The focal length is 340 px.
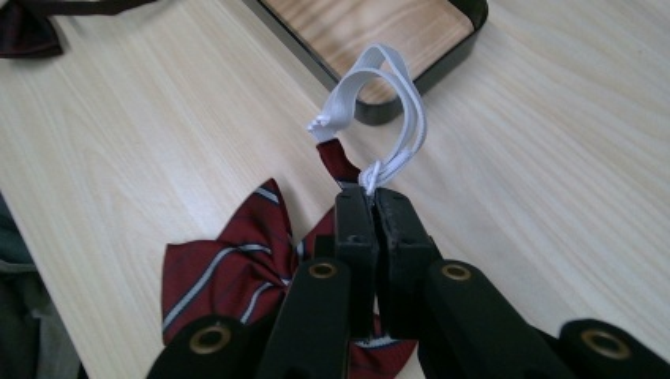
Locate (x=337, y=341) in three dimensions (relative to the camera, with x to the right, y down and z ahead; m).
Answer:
(0.000, 0.023, 0.052)

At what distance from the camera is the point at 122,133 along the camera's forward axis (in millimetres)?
247

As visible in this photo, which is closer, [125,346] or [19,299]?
[125,346]

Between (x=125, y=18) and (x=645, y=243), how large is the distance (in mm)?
385

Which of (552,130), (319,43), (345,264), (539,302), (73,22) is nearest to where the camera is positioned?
(345,264)

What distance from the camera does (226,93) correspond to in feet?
0.796

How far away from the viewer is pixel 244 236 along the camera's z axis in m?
0.207

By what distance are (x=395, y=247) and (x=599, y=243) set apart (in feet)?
0.580

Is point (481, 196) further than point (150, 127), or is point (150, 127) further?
point (150, 127)

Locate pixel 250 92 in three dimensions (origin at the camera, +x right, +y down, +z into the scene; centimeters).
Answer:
(-5.9, -6.8, 24.0)

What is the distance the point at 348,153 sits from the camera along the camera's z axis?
22.1cm

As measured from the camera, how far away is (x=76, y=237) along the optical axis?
232mm

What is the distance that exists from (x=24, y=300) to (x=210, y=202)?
24.2 cm

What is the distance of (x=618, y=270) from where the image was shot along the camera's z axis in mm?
185

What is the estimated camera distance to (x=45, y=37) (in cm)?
26.3

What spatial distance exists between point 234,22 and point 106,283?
20.3 centimetres

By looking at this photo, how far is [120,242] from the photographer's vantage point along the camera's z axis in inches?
8.95

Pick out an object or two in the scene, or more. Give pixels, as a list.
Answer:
- red striped bow tie (229,262)
